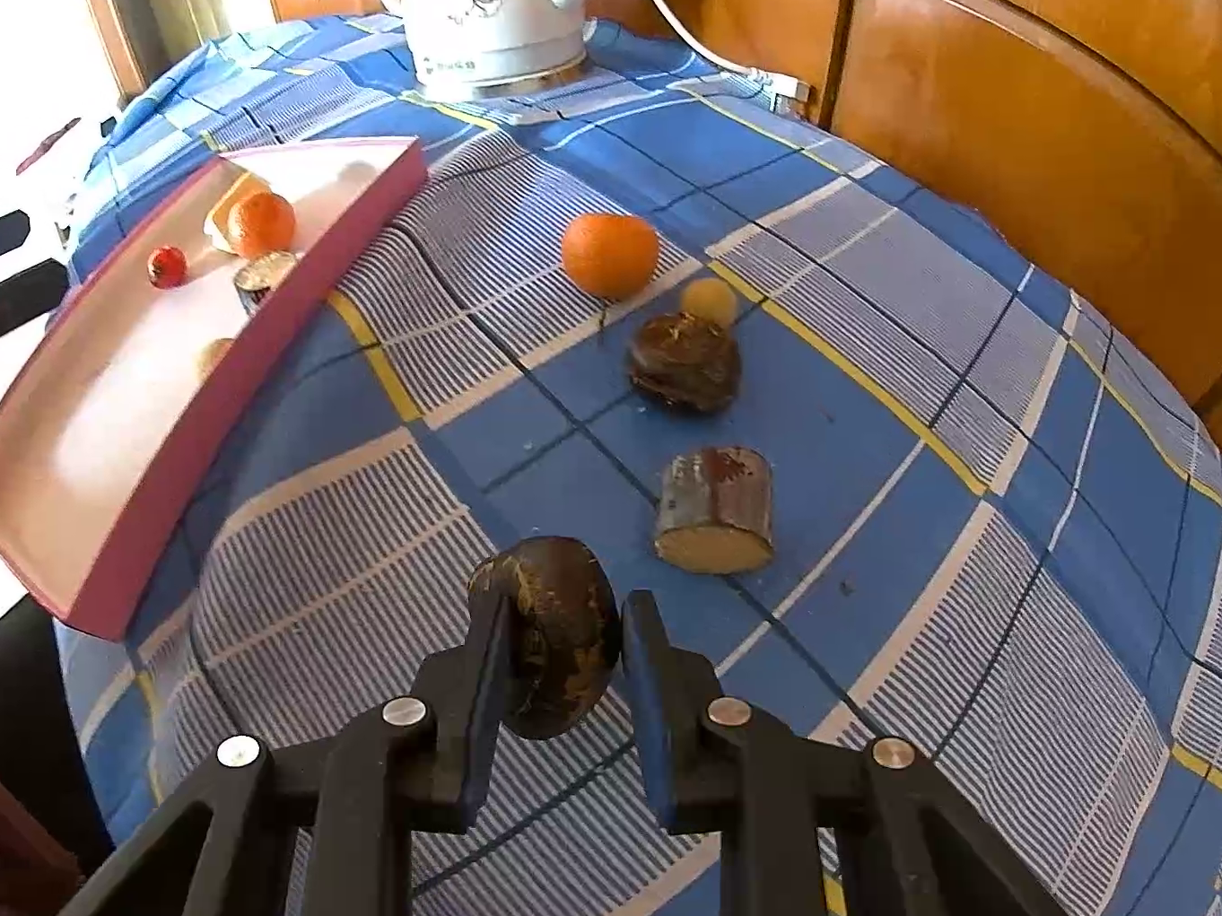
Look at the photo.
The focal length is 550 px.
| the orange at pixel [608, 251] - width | 4 centimetres |
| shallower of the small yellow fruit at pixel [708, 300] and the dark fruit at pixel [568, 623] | the dark fruit |
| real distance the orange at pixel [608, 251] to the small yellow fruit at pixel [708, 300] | 4 centimetres |
